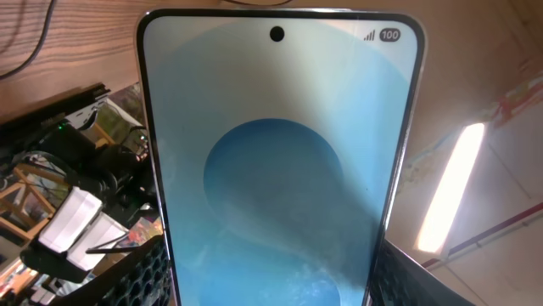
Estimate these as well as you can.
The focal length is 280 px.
Prompt: In this image, which is closer: point <153, 289> or point <489, 139>?
Response: Point <153, 289>.

Prompt: Quick one: depth of point <92, 83>, in mm?
Response: 480 millimeters.

Prompt: How far from the camera would you say point <452, 155> is, in mm?
Response: 2113 millimeters.

